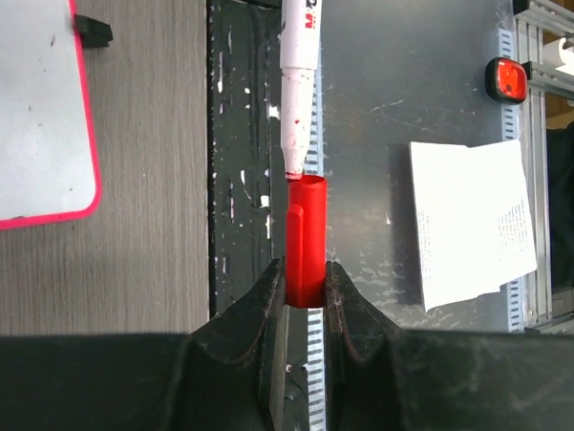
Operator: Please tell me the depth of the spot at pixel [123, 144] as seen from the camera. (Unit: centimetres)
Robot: 37.1 centimetres
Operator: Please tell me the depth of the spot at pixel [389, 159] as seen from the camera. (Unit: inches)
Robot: 20.2 inches
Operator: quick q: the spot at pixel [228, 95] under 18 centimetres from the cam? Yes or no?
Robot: No
